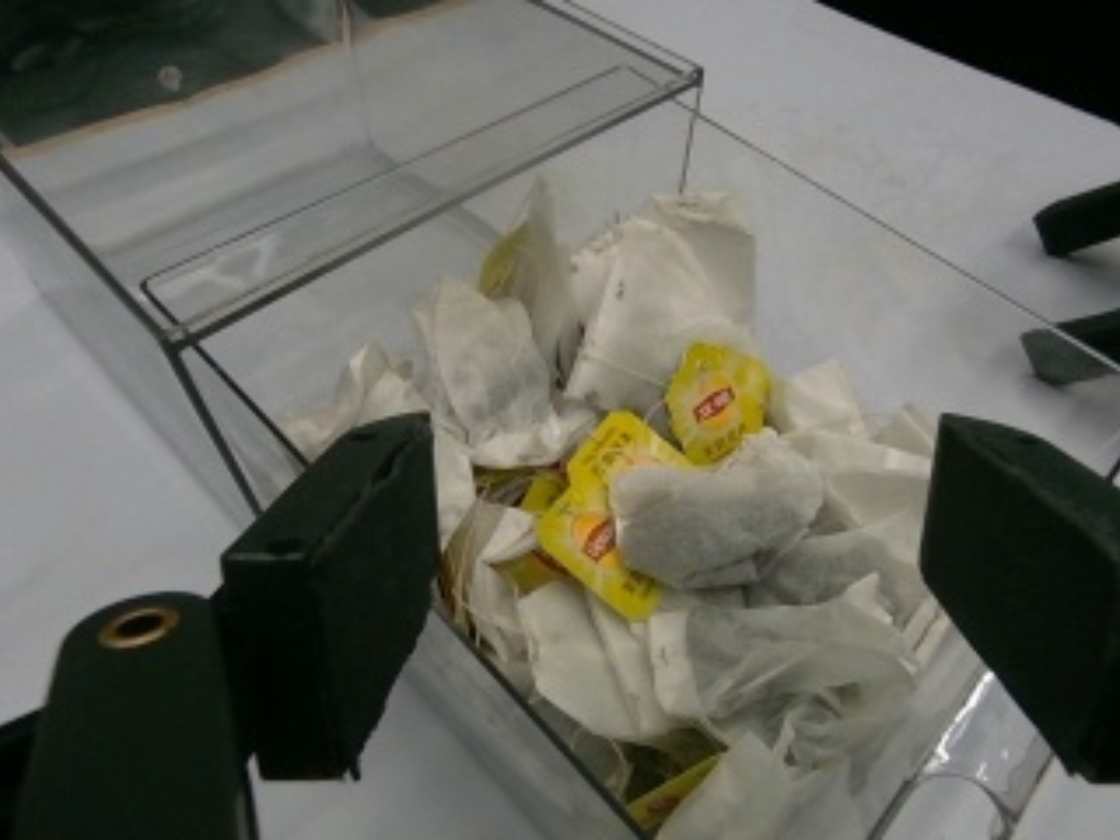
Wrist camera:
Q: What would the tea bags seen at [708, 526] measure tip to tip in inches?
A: About 1.9 inches, I think.
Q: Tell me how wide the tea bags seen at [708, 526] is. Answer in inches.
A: I'd estimate 1.1 inches.
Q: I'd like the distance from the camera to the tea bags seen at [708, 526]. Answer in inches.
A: 6.7 inches, roughly.
